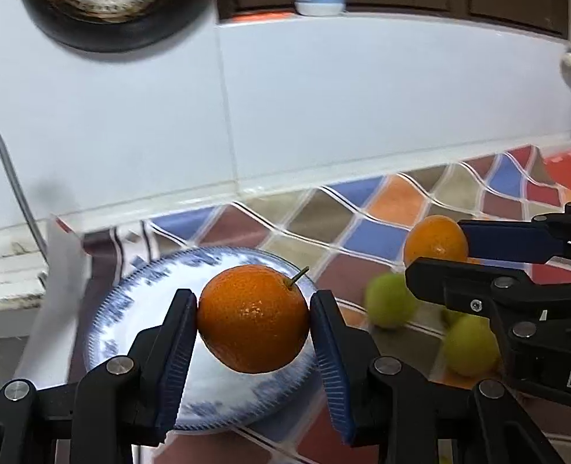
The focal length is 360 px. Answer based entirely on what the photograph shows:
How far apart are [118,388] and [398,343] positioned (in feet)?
0.88

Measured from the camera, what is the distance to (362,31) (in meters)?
0.37

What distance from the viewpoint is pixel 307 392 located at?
0.26 meters

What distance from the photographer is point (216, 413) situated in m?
0.23

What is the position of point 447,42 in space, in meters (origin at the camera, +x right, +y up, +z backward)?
(0.229, 0.252, -0.404)

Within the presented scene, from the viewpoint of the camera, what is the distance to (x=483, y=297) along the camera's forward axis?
0.11m

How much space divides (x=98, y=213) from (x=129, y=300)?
0.445 ft

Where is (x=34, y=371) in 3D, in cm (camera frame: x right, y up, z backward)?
(-22.4, -13.3, -24.9)

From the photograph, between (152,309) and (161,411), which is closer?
(161,411)

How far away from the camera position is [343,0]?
35.9cm

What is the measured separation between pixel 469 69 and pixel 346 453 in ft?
1.64

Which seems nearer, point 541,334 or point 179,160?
point 541,334

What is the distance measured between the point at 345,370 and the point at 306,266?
0.986ft

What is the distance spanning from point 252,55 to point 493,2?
463 mm

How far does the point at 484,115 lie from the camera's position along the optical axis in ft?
1.59

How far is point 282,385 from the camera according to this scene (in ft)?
0.83

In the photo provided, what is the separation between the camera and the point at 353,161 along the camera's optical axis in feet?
1.52

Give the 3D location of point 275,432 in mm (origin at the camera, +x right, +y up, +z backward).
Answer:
(-4, -145, -230)

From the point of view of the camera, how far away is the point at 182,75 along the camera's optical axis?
346 mm

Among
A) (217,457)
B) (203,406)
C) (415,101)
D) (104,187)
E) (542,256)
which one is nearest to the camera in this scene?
(542,256)

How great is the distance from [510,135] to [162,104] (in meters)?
0.56

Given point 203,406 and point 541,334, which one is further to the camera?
point 203,406

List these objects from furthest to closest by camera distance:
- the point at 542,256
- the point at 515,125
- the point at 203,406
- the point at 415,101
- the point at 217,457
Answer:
the point at 515,125 > the point at 415,101 > the point at 203,406 > the point at 217,457 > the point at 542,256
